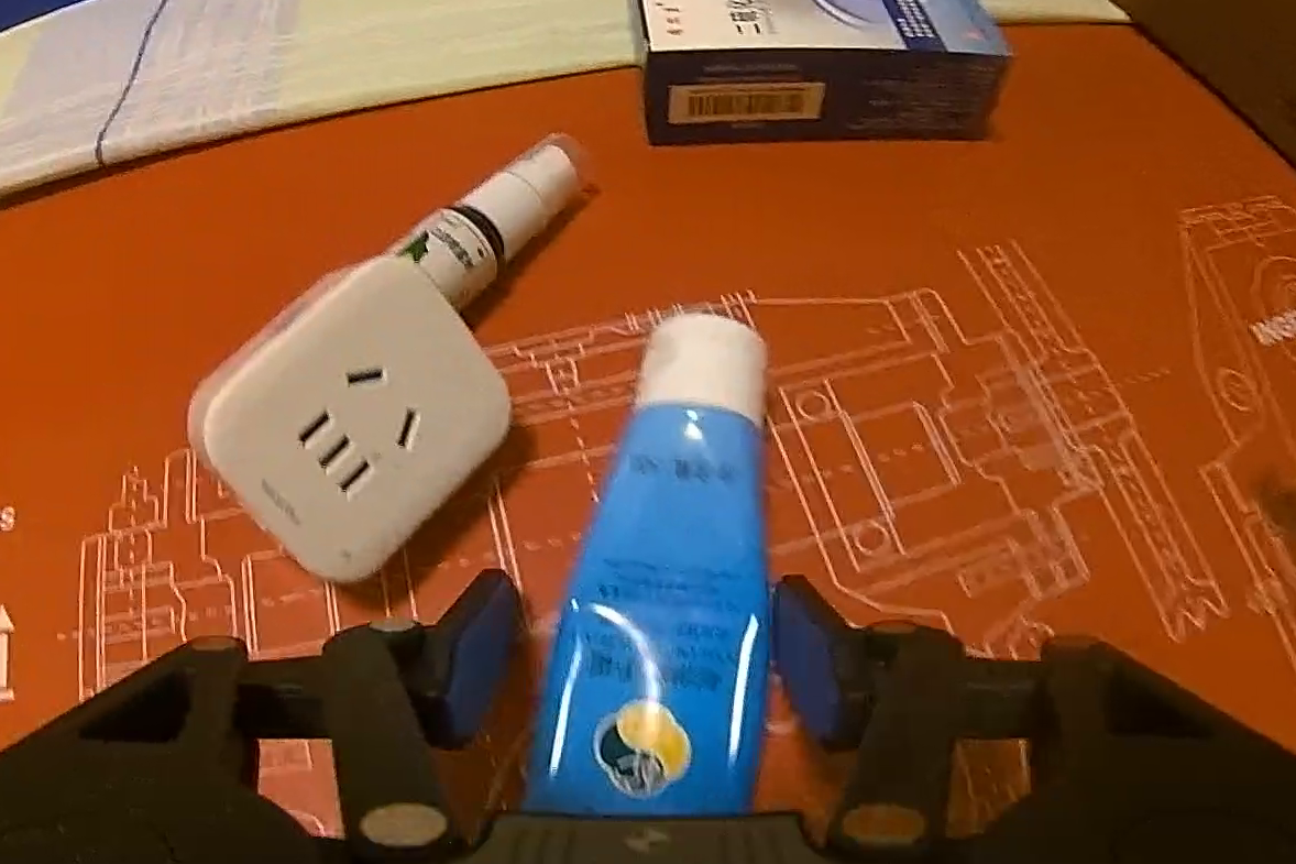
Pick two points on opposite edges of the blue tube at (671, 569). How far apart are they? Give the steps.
Physical size ≈ 3.5 cm
Endpoints: (579, 557), (766, 582)
Apparent size = √((766 - 579)² + (582 - 557)²) = 189 px
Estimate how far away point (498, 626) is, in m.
0.131
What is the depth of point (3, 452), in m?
0.184
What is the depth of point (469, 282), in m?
0.199
